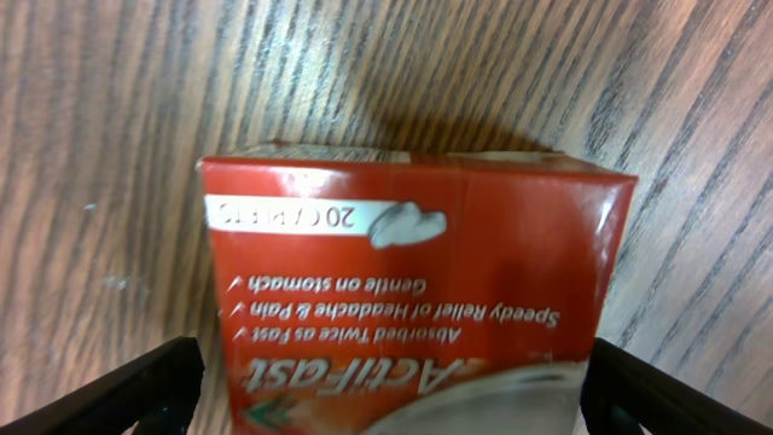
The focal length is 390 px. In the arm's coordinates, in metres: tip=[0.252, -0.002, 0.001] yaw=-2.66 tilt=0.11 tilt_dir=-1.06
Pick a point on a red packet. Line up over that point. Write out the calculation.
Red packet: at (414, 266)
Where the gripper would land: (382, 359)
Offset right in the image ≈ 0.006 m
Offset up in the image ≈ 0.034 m
Image right, in the arm's axes = (cos(yaw), sin(yaw)) = (cos(-2.66), sin(-2.66)) = (-0.886, -0.463)
Image up, in the arm's axes = (-sin(yaw), cos(yaw)) = (0.463, -0.886)
Move = offset right × image right + offset up × image up = 0.006 × (-0.886, -0.463) + 0.034 × (0.463, -0.886) = (0.010, -0.033) m
Target = tip + move = (0.252, -0.002) + (0.010, -0.033) = (0.262, -0.035) m
Distance to move = √(0.010² + (-0.033)²) = 0.034 m
Lined up before moving (within 0.02 m)? 0.034 ≥ 0.02, so no
